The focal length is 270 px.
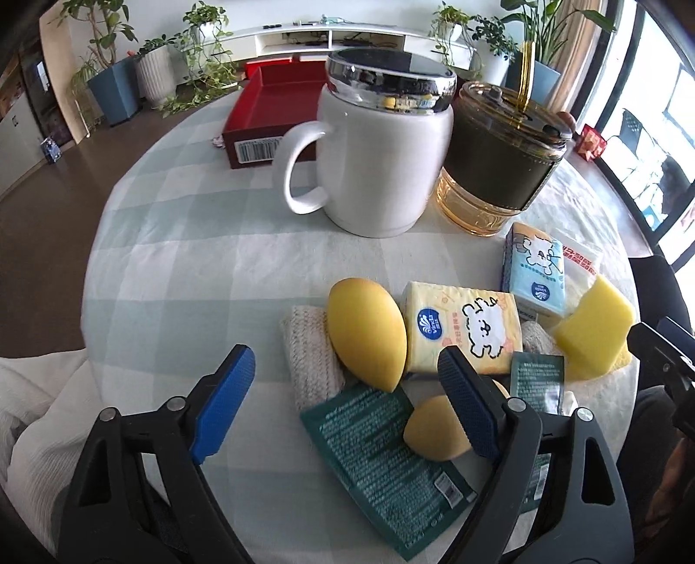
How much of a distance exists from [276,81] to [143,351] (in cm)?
41.4

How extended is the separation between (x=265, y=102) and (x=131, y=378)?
1.160 ft

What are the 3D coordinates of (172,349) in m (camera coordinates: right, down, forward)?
(-0.108, 0.045, 0.138)

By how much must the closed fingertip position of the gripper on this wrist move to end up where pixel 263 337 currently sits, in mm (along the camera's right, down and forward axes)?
(-48, 0, 17)

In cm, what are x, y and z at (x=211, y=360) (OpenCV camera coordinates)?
(-7.8, 4.9, 13.8)

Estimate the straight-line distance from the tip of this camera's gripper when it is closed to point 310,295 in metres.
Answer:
0.045

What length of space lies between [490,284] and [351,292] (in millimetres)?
113

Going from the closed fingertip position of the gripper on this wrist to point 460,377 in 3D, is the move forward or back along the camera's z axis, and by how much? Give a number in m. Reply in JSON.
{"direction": "back", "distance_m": 0.045}

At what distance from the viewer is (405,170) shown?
13.1 centimetres

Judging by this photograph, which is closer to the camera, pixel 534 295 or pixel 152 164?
pixel 534 295

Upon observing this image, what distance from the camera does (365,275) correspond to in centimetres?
17.2

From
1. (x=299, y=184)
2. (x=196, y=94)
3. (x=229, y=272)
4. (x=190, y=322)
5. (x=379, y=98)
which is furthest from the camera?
(x=196, y=94)

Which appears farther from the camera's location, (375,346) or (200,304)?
(200,304)

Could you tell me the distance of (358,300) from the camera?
0.125 meters

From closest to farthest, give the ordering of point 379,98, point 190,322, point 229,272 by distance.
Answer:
point 379,98 < point 190,322 < point 229,272

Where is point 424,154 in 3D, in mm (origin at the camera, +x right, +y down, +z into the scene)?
(41, -64, 125)

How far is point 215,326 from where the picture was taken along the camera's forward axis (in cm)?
14.9

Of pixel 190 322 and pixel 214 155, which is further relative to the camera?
pixel 214 155

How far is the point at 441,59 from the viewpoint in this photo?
1.270 meters

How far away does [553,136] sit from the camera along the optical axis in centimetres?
10.4

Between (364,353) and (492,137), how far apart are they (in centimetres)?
14.3

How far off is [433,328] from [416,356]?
19mm

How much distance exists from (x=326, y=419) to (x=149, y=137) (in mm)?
1734

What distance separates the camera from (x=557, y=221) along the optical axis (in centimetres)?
19.7

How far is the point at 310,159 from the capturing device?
228 millimetres

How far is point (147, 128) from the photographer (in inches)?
45.93

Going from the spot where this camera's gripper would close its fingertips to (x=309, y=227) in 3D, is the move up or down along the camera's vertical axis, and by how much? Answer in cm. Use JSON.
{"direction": "up", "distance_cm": 7.1}
